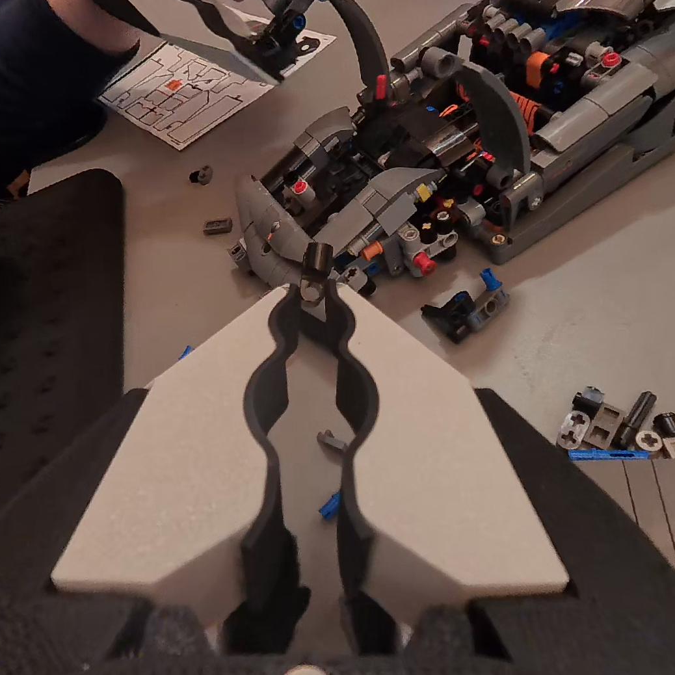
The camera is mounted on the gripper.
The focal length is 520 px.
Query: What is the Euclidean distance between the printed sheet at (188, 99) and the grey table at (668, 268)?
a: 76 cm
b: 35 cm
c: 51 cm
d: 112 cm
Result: b
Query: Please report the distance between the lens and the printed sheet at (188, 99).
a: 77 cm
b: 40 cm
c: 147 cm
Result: b
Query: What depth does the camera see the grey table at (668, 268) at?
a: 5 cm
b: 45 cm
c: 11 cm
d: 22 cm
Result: d
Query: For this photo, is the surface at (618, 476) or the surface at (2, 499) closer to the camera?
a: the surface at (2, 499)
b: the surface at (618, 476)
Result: b
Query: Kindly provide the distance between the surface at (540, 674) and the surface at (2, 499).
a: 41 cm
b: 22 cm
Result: b
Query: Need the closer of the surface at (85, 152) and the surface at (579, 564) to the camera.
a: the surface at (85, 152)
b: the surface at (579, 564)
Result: b
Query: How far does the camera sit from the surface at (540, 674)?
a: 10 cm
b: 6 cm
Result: b
